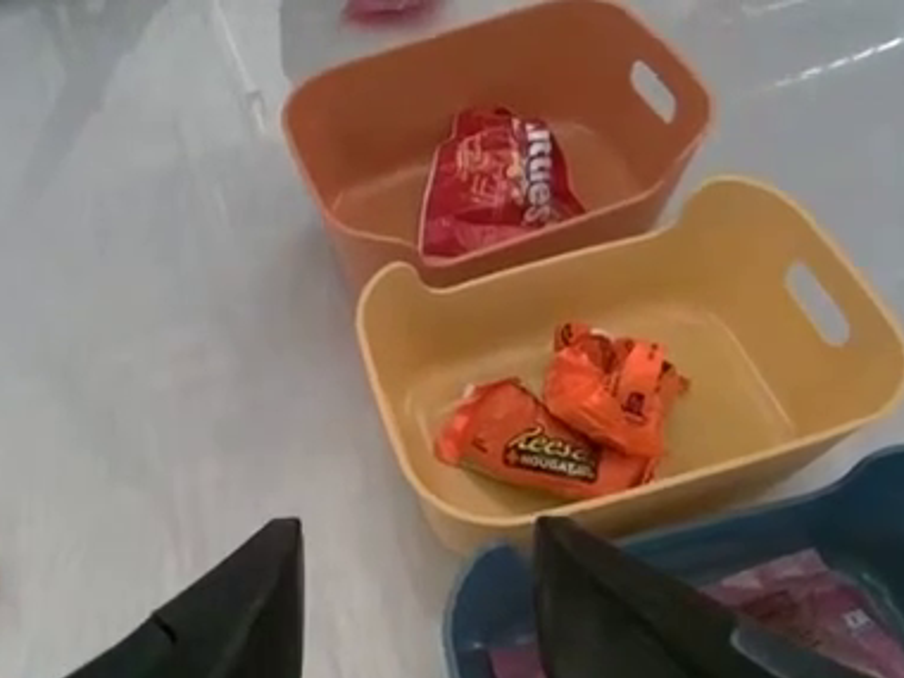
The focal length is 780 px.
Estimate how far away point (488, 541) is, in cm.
21.1
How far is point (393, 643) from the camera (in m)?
0.257
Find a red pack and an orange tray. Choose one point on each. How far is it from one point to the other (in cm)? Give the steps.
Red pack: at (498, 193), depth ≈ 32.8 cm
Orange tray: at (553, 60), depth ≈ 34.3 cm
Difference across the image ≈ 7.0 cm
Depth difference = 34.3 - 32.8 = 1.5 cm
Distance = sqrt(difference across the image^2 + depth difference^2) = sqrt(7.0^2 + 1.5^2) = 7.2 cm
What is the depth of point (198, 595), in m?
0.078
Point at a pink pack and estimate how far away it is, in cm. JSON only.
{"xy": [791, 593], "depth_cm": 23.9}
